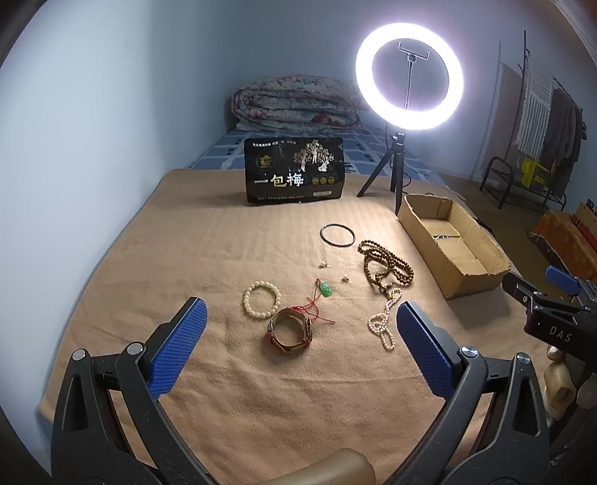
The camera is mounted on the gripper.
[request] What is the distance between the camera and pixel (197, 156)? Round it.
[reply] 84 cm
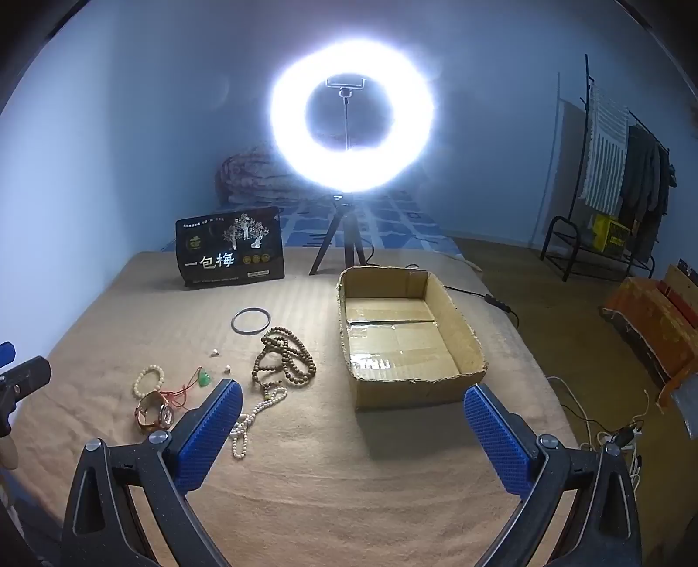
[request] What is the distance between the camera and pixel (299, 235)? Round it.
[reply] 83 cm
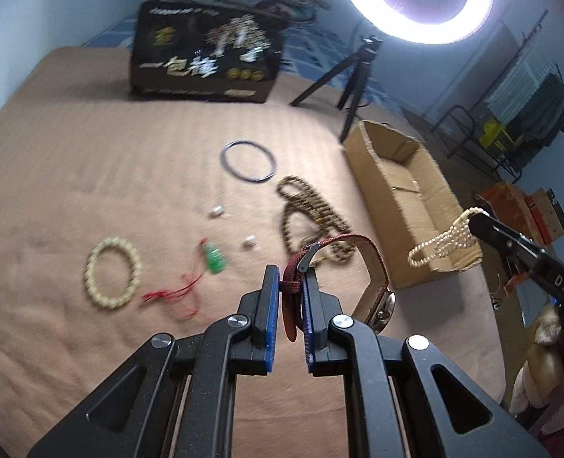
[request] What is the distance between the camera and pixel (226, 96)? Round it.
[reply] 35 cm
